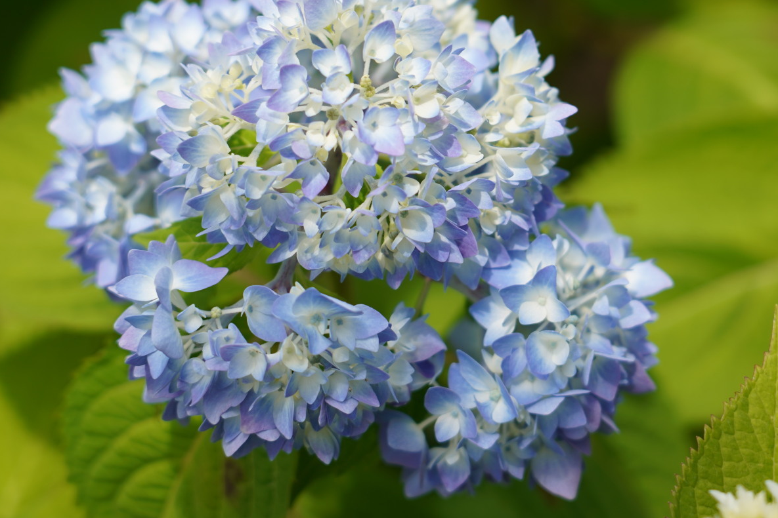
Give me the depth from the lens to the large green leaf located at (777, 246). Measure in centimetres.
Its depth is about 52.0 centimetres.

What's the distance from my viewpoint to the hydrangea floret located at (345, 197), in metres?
0.344 metres or so.

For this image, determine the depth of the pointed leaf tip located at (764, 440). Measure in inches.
Close to 13.8 inches.

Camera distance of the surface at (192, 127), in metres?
Maybe 0.338 metres.

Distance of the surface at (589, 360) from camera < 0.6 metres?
yep

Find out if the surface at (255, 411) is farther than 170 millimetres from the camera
yep

